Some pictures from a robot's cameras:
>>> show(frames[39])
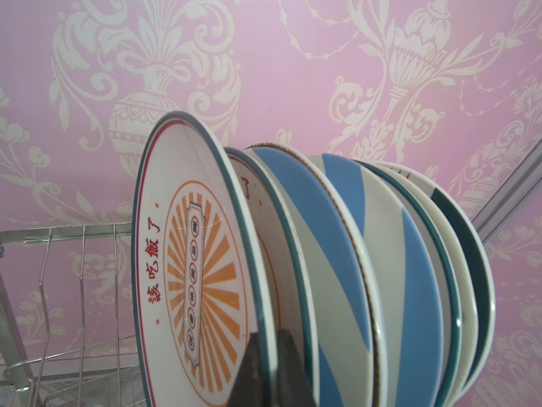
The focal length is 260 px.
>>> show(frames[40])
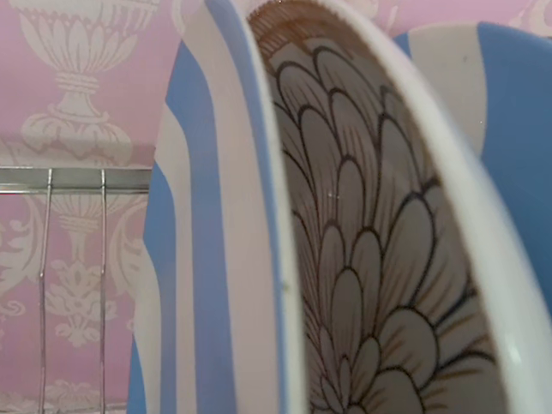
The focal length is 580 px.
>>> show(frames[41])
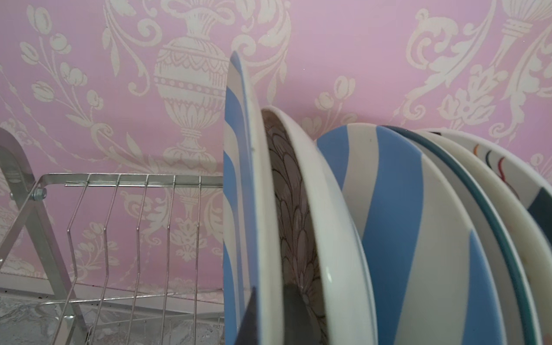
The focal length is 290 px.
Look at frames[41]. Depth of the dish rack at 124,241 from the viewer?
18.0 in
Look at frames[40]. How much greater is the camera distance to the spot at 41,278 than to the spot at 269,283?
12.4 in
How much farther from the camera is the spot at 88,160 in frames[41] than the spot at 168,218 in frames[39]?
6.7 in
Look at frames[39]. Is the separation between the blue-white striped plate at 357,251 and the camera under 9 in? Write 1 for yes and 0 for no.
1
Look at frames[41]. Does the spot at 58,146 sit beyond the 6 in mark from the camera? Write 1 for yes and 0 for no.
1
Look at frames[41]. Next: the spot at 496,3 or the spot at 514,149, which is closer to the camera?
the spot at 496,3
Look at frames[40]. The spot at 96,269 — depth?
15.7 in
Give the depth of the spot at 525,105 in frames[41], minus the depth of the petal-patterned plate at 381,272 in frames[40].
6.7 in
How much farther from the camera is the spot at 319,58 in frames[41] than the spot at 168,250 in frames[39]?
3.1 in
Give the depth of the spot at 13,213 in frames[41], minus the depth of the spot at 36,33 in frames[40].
5.7 in
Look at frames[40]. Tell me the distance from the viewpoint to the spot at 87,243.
15.0 in
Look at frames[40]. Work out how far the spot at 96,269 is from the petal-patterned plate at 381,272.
12.2 in
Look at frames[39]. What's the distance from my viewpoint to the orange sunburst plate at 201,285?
6.3 in
